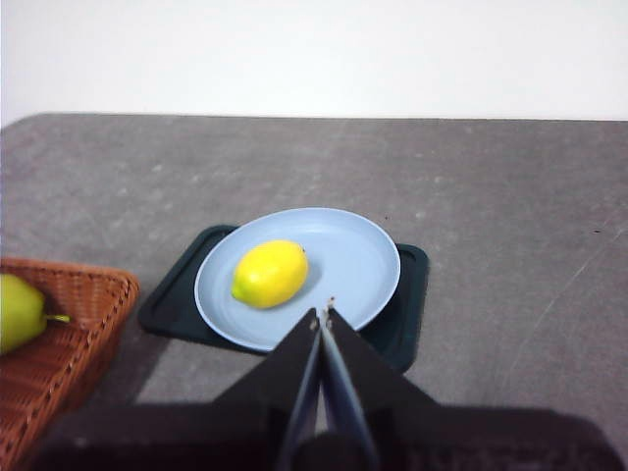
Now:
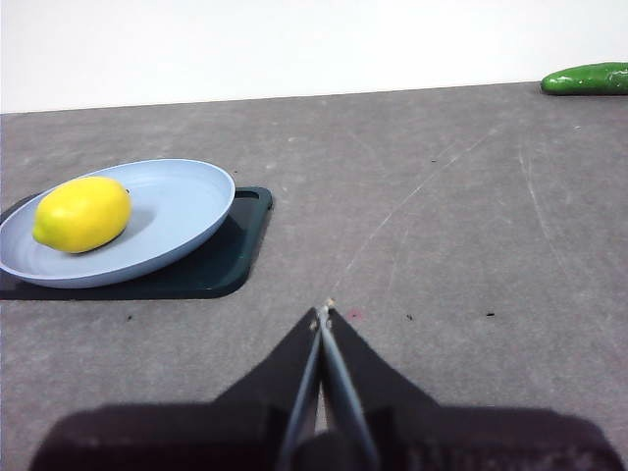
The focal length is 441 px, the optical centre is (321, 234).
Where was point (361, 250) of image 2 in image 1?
[525, 344]
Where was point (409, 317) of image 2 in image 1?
hidden
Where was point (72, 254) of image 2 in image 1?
[258, 309]
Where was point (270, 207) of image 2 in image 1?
[426, 272]
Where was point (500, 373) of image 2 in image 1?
out of view
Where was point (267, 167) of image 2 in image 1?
[416, 215]
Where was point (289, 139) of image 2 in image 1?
[437, 180]
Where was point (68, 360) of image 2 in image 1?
hidden
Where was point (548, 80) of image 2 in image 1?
out of view
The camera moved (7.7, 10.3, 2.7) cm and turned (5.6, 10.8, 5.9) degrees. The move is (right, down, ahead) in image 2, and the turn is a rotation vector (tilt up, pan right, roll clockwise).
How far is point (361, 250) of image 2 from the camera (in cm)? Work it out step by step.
In image 1: (525, 344)
Lens distortion: small
Corrected for the turn = (525, 344) rotated by (-5.6, -10.8, -5.9) degrees = (447, 365)
Shift in y = 365 − 250 = 115 px
Pixels from centre = 365 − 234 = 131 px
Depth = (focal length × move down − pixels from centre × move ahead) / shift = (441 × 10.3 − 131 × 2.7) / 115 = (4542.3 − 353.7) / 115 = 4188.6 / 115 = 36.4 cm
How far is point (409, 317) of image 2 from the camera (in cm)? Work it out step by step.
In image 1: hidden, so can't triangulate
Depth ≈ 30.0 cm
